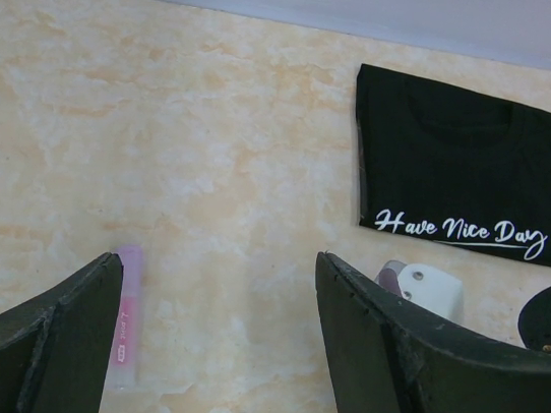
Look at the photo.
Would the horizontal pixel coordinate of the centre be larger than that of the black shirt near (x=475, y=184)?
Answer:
no
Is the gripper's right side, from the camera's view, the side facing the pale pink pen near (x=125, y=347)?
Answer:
no
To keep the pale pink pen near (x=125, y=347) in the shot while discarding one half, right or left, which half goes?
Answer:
right
